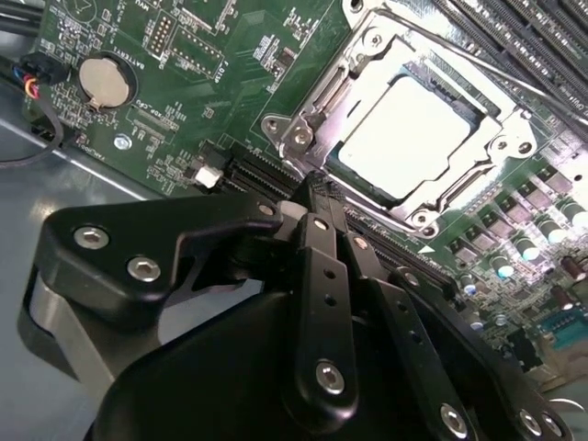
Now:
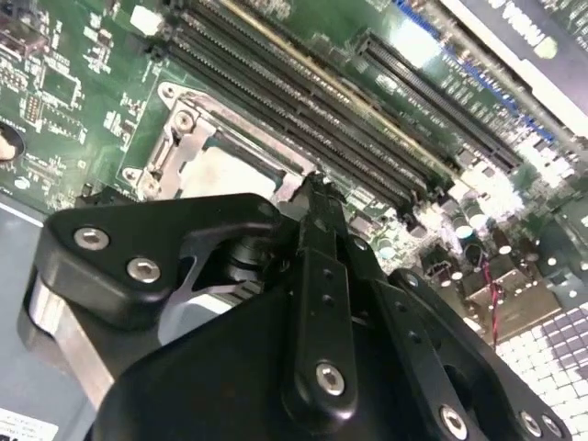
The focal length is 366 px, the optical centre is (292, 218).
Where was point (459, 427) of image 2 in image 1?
on the gripper
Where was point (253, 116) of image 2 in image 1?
[461, 34]
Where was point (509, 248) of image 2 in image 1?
out of view
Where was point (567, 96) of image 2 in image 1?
out of view
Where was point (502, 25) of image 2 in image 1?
out of view
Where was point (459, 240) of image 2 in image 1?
out of view
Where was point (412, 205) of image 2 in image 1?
out of view
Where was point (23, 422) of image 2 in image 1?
out of view
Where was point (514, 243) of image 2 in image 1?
out of view
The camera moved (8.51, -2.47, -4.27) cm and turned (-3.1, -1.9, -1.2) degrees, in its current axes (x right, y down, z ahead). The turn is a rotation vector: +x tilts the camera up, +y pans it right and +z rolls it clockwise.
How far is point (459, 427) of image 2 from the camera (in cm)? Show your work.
In image 1: it moves with the camera, so can't triangulate
Depth by eye ≈ 6.2 cm
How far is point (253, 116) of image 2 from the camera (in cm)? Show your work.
In image 1: (461, 34)
Lens distortion: small
With the camera's turn undone = (461, 34) rotated by (3.1, 1.9, 1.2) degrees = (485, 9)
Disparity in x = 485 - 253 = 232 px
Pixels from centre = 485 - 292 = 193 px
Depth = (focal length × move right - pixels from centre × move ahead) / disparity = (366 × 8.51 - 193 × (-4.27)) / 232 = (3114.66 - (-824.11)) / 232 = 3938.77 / 232 = 17.0 cm
